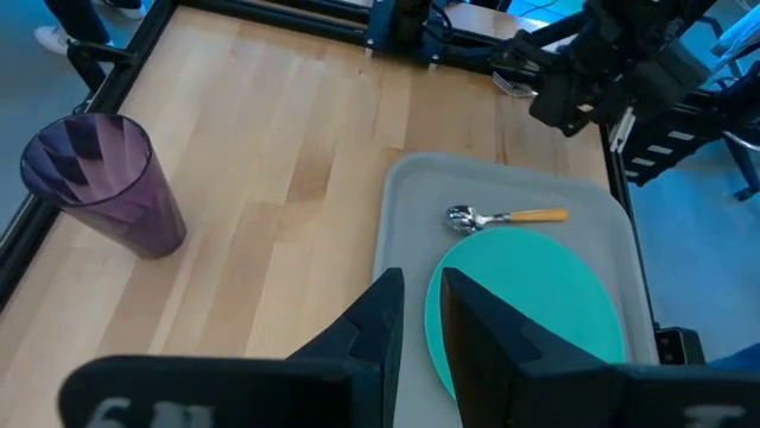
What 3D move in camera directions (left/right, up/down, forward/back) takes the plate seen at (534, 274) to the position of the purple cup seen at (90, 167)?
46.9 cm to the left, 12.0 cm up, 15.3 cm back
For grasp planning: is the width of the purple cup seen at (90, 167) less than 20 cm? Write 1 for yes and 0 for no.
1
